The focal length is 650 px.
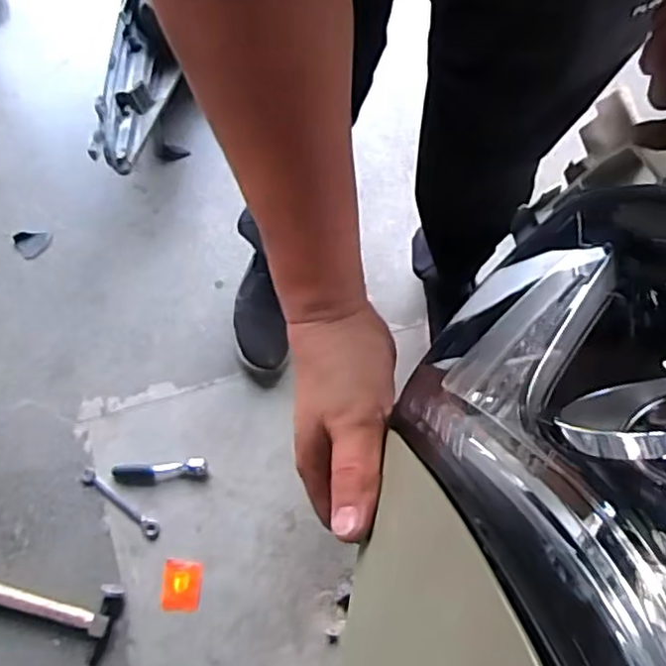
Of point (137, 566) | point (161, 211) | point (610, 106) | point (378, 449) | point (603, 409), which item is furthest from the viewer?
point (161, 211)

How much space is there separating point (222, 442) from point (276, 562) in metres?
0.215

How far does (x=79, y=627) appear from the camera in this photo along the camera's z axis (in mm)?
1032

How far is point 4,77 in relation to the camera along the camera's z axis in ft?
4.207

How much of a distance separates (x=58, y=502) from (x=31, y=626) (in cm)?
19.4

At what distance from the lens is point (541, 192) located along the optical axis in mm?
894

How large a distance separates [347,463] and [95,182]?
105.0 centimetres

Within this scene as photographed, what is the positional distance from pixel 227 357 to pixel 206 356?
36mm

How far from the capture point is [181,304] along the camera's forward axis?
1.146 metres

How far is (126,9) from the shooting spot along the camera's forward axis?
1.097m

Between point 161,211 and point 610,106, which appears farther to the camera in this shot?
point 161,211

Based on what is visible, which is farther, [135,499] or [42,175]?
[42,175]

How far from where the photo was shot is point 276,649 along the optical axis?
105.5cm

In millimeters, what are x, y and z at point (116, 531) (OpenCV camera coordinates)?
(-346, 319, 1057)

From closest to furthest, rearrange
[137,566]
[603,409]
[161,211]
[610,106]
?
[603,409], [610,106], [137,566], [161,211]

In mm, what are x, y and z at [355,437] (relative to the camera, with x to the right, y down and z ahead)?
(12, 55, 339)

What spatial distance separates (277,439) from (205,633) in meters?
0.323

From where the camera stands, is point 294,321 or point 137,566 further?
point 137,566

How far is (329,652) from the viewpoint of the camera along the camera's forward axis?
1068 mm

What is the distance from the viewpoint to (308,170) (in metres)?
0.337

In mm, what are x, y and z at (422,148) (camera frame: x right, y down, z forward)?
(120, -247, 864)

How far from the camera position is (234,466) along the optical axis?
1.083 meters

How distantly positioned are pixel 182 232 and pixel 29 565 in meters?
0.606
